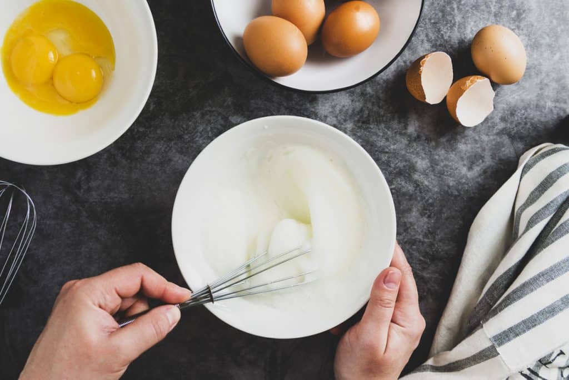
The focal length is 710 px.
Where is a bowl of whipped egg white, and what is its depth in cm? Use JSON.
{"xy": [283, 216], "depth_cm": 65.4}
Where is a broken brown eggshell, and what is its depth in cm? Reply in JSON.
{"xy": [430, 77], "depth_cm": 65.2}
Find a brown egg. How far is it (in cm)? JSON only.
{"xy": [275, 45], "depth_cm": 59.5}
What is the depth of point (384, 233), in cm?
61.9
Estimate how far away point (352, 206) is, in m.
0.636
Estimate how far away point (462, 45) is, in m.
0.679
